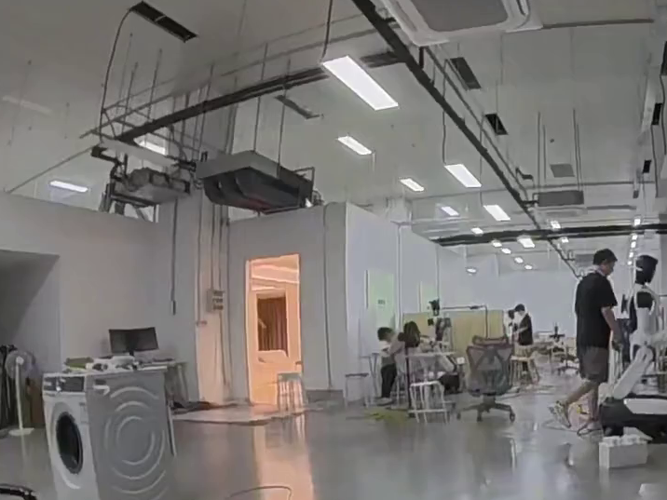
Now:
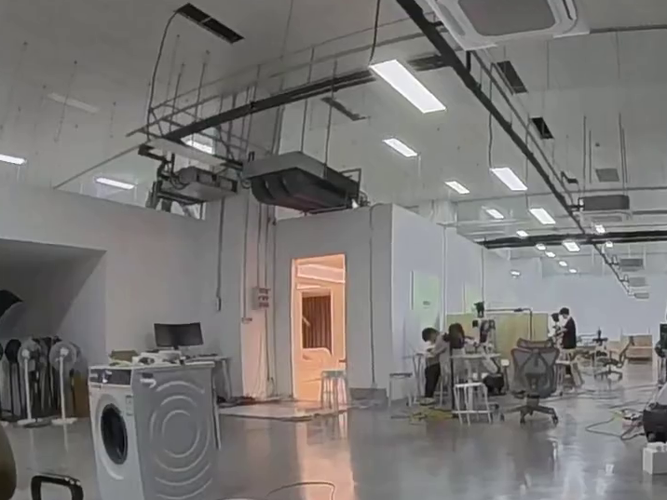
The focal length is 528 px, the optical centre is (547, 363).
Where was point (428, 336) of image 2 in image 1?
[383, 336]
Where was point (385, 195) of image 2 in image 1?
[338, 194]
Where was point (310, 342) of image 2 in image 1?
[266, 344]
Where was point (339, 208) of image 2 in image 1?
[293, 207]
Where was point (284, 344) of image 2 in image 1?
[239, 347]
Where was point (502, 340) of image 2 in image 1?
[458, 338]
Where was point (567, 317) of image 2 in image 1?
[523, 313]
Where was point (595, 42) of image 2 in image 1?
[549, 37]
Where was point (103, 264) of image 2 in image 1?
[57, 270]
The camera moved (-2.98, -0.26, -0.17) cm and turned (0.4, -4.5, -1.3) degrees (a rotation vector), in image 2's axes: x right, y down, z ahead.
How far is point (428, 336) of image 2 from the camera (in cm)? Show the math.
Match in image 1: (383, 336)
Lens distortion: small
Without the rotation = (383, 336) rotated by (-0.4, 4.5, 1.3) degrees = (428, 337)
Disparity in y = 337 - 336 = 1 px, too small to triangulate
Estimated depth ≈ 736.0 cm
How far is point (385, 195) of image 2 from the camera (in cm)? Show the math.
Match in image 1: (338, 194)
Lens distortion: too large to triangulate
Estimated depth ≈ 810.9 cm
